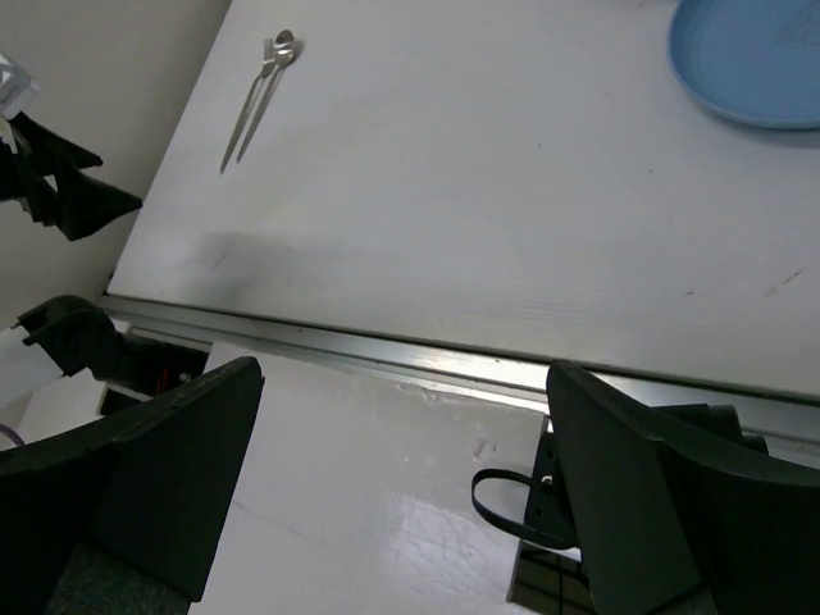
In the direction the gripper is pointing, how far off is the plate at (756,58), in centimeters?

Approximately 31.4 cm.

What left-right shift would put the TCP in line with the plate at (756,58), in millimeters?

Right 263 mm.

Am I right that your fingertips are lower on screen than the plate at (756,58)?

Yes.

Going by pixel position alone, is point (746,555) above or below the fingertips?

Below.

